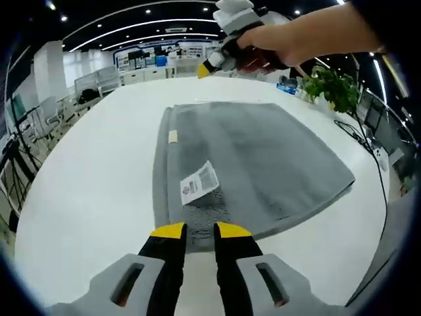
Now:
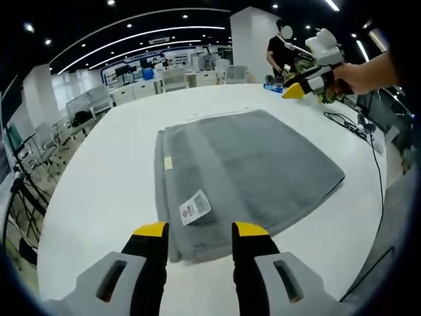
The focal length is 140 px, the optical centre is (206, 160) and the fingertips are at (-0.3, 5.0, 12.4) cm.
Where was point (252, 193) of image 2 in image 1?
[263, 179]
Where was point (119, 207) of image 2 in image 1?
[113, 179]
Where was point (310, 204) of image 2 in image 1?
[323, 201]
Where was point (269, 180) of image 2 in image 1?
[281, 169]
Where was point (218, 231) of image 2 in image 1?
[225, 216]
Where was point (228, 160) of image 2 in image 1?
[239, 143]
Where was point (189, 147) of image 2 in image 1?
[198, 125]
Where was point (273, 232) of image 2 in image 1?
[288, 225]
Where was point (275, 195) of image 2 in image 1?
[287, 186]
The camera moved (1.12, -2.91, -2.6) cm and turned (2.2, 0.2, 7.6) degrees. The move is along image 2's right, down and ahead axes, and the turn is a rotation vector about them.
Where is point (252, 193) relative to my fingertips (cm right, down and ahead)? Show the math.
In image 1: (263, 179)
Lens distortion: too large to triangulate
Depth by eye ≈ 20.9 cm
Right of the camera ≈ 7.2 cm
Down from the camera ≈ 5.1 cm
Offset = (right, down, depth) - fingertips = (7.2, 5.1, 20.9) - (-0.3, 5.0, 12.4) = (7.5, 0.1, 8.5) cm
Between the fingers? no
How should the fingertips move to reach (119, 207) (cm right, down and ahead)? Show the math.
In image 1: (113, 179)
Lens distortion: too large to triangulate
Depth by eye ≈ 19.5 cm
Right of the camera ≈ -14.8 cm
Down from the camera ≈ 8.0 cm
Offset = (right, down, depth) - fingertips = (-14.8, 8.0, 19.5) - (-0.3, 5.0, 12.4) = (-14.5, 3.0, 7.1) cm
Between the fingers? no
